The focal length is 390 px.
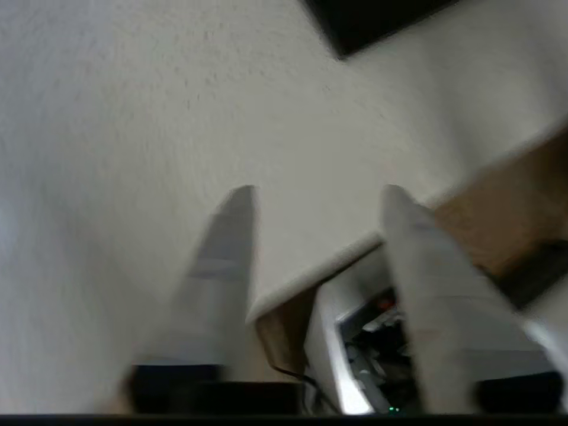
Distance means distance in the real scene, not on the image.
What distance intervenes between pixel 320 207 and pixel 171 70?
15.9 cm

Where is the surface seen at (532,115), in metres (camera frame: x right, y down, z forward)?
(0.236, -0.093, 0.364)

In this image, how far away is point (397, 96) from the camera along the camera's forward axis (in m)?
0.330

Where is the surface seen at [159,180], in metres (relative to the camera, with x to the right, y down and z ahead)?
(-0.094, -0.025, 0.290)

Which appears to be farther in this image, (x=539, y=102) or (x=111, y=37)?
(x=539, y=102)

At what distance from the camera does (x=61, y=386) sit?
26.3cm

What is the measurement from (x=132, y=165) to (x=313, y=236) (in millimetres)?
148

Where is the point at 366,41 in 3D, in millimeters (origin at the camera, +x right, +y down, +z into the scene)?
(69, -142, 321)

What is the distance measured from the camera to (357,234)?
31.0 cm

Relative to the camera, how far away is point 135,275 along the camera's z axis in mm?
280

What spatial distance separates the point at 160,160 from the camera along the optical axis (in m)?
0.293

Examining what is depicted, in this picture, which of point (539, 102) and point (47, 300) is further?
point (539, 102)

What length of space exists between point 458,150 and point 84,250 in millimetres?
311

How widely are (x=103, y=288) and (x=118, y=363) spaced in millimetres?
55

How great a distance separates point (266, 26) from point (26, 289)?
27.1 cm

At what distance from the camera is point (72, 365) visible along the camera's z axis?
0.266 meters

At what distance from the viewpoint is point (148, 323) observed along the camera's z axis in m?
0.280

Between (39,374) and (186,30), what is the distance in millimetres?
277

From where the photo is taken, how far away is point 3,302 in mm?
263

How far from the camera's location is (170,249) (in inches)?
11.27

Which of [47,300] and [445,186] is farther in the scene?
[445,186]
